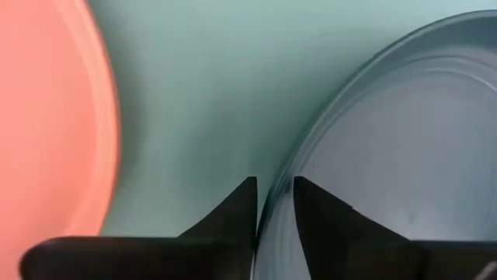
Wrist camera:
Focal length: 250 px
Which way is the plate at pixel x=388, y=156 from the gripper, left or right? The answer is right.
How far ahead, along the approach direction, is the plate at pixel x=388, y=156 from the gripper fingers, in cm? 2.1 cm.
